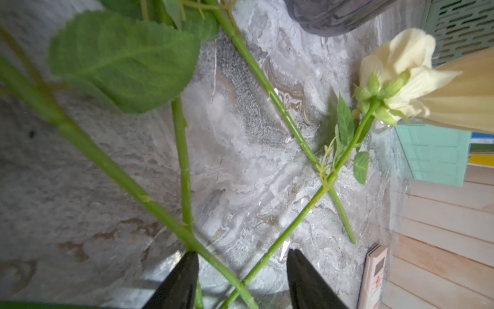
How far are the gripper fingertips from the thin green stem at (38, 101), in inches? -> I estimate 4.2 in.
